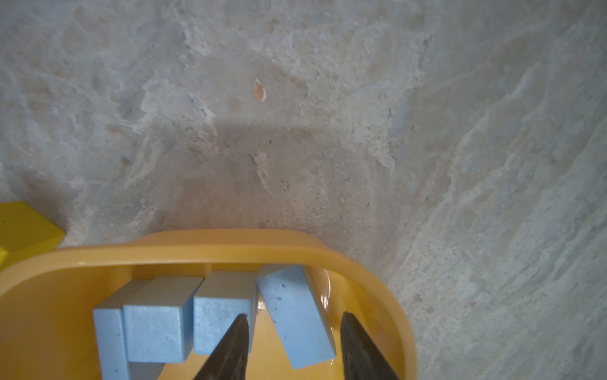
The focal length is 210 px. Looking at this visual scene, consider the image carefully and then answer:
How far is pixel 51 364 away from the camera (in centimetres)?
9.7

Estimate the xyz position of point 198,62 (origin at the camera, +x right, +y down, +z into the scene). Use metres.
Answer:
(-0.055, -0.073, 0.122)

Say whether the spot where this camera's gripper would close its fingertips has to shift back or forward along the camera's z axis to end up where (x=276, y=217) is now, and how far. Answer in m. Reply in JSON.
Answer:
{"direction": "forward", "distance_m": 0.041}

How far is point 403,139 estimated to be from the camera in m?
0.13

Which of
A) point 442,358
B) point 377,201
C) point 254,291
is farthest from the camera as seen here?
point 442,358

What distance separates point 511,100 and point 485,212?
0.221ft

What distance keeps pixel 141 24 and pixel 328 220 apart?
0.491 feet

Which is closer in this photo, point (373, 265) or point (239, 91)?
point (239, 91)

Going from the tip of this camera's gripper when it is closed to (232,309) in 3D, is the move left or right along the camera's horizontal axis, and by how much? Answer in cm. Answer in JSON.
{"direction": "left", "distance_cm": 3.2}

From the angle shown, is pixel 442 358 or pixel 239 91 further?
pixel 442 358

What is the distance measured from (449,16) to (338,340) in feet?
0.66

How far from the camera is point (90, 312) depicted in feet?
0.37

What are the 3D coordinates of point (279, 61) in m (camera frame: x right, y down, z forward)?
(-0.009, -0.075, 0.124)

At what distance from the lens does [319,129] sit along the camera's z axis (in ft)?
0.43

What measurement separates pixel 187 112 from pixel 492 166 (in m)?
0.20

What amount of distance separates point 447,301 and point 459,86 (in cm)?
13.5

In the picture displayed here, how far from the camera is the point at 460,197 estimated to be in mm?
141

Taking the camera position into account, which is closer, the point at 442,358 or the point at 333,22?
the point at 333,22

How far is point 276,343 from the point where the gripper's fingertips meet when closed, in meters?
0.07

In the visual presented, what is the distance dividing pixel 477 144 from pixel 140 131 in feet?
0.69

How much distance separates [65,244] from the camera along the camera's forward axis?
13.1 centimetres

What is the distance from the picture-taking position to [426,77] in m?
0.13

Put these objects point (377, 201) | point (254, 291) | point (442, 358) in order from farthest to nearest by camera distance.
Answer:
point (442, 358), point (377, 201), point (254, 291)

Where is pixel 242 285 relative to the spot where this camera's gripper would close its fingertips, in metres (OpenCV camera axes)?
(-0.030, -0.006, 0.025)

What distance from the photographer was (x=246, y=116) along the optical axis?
0.13m

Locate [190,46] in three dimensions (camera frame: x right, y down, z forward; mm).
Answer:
(-59, -81, 120)

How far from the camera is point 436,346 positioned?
15.8cm
